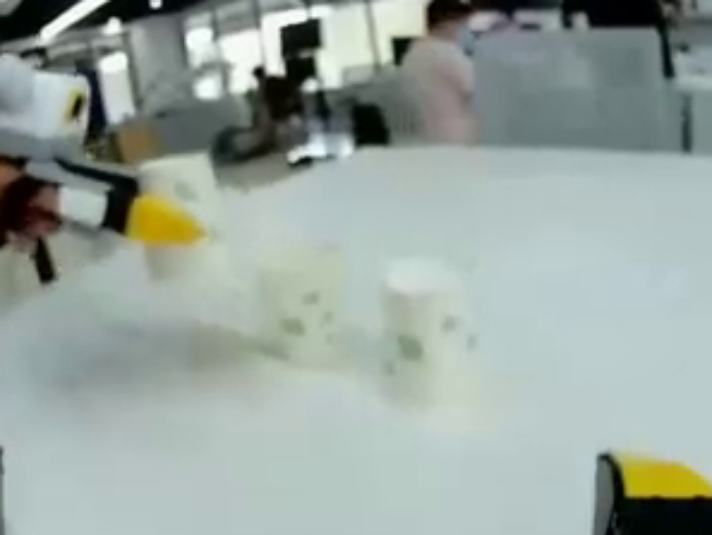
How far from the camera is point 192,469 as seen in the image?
11.48 inches

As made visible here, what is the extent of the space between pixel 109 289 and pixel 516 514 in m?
0.54

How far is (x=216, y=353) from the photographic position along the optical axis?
0.42m

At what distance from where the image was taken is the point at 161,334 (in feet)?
1.53

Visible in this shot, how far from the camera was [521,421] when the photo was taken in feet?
0.99

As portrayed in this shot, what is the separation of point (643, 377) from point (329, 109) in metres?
5.73

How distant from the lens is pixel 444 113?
2035 millimetres

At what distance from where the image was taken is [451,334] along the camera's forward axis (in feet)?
1.03

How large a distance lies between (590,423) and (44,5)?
6229 millimetres

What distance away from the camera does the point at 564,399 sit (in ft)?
1.03

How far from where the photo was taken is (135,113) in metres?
5.12

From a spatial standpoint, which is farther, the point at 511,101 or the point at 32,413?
the point at 511,101

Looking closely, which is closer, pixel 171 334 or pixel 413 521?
pixel 413 521

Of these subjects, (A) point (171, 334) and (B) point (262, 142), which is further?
(B) point (262, 142)

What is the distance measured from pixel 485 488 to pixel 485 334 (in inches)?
6.43

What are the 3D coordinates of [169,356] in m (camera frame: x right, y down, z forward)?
(-0.164, 0.081, 0.425)

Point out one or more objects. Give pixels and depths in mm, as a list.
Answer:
- cup (178,185): 321 mm

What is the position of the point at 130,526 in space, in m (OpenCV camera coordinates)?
(-0.124, 0.152, 0.244)
